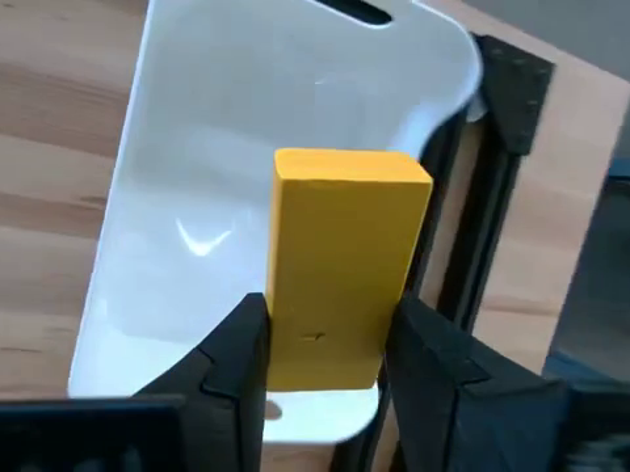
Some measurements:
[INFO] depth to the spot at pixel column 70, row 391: 22 cm
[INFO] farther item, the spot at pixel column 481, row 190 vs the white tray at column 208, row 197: the spot at pixel column 481, row 190
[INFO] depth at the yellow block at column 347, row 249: 9 cm
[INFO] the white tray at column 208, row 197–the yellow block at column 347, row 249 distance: 17 cm
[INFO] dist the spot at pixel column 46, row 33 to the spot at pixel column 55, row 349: 16 cm
